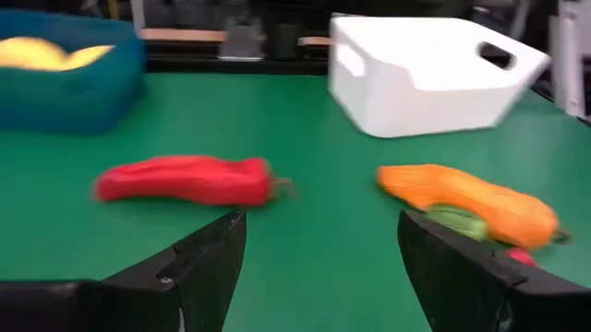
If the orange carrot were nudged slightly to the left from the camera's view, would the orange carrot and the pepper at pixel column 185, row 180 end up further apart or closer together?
Closer together.

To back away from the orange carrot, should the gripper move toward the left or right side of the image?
Left.

